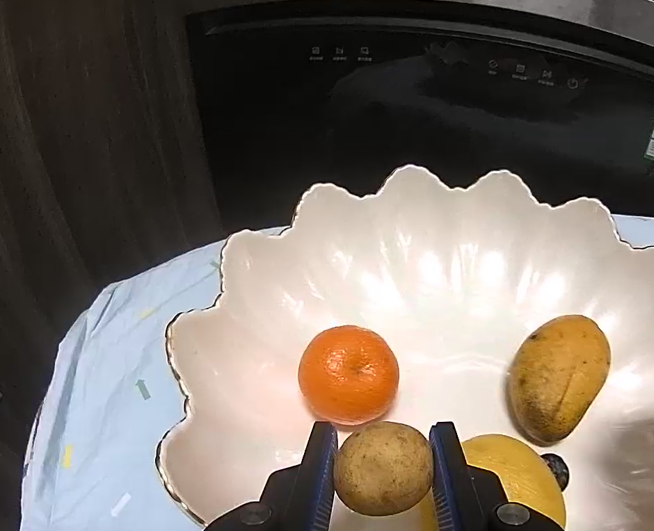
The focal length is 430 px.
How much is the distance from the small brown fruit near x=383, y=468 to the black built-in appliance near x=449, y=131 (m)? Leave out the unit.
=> 0.417
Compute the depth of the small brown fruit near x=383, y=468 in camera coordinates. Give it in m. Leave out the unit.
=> 0.094
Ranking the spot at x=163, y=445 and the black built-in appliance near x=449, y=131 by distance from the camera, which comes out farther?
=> black built-in appliance near x=449, y=131
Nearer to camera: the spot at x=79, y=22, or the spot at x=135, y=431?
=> spot at x=135, y=431
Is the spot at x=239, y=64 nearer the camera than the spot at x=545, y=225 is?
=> No
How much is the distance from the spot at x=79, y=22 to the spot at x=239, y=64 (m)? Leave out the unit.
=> 0.204
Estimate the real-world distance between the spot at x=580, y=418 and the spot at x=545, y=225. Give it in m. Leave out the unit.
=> 0.129
